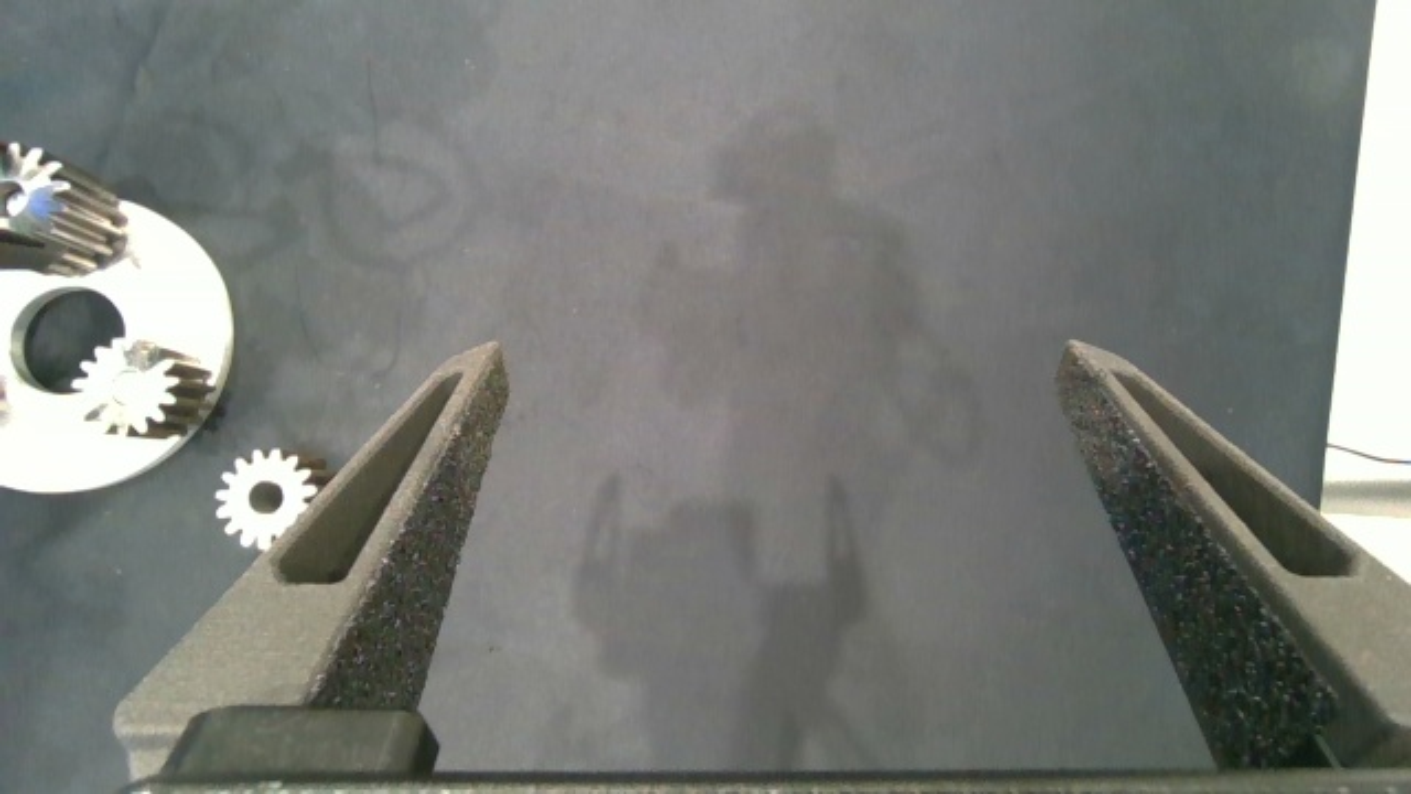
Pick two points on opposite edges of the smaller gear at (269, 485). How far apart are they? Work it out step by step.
Physical size ≈ 4.2 cm
Edge pixels: (228, 535), (294, 455)
Apparent size = √((294 - 228)² + (535 - 455)²) = 104 px
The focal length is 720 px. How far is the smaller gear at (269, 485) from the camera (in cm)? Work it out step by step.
Depth = focal length · physical size / apparent size = 720 · 4.2 / 104 = 29.1 cm
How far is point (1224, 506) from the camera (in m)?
0.087
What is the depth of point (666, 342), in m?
0.347
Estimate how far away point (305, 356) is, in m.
0.337
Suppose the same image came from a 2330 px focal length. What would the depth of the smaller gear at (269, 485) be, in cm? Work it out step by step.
Depth = focal length · physical size / apparent size = 2330 · 4.2 / 104 = 94.1 cm
